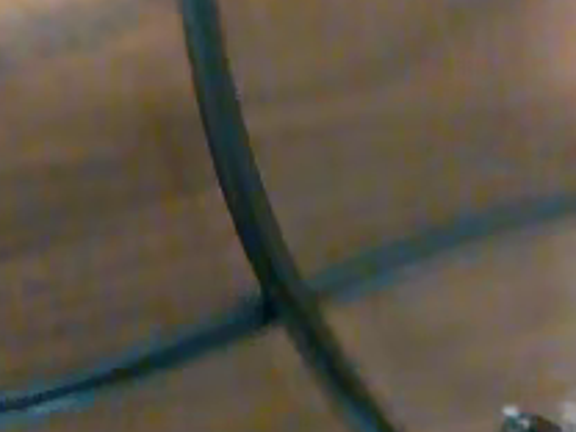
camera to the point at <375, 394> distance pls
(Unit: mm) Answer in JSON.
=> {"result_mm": 136}
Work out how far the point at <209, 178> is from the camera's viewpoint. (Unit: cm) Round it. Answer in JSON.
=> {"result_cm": 13}
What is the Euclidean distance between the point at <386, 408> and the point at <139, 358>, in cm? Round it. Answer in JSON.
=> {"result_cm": 4}
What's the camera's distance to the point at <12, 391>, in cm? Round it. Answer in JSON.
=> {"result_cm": 12}
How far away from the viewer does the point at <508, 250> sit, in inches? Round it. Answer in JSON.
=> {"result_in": 6}
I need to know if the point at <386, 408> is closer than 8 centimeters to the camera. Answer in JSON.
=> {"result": false}
